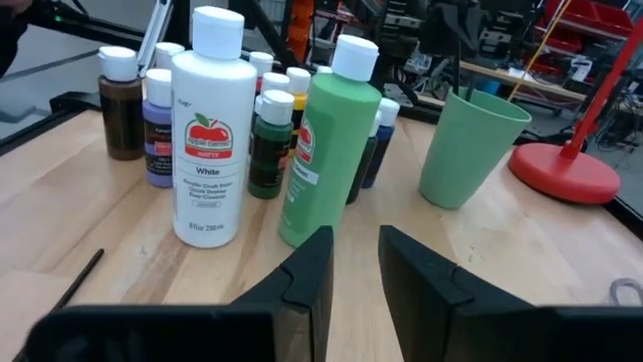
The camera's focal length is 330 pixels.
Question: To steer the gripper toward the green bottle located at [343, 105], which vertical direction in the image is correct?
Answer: up

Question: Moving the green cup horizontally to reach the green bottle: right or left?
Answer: left

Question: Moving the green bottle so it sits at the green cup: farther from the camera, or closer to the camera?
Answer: farther

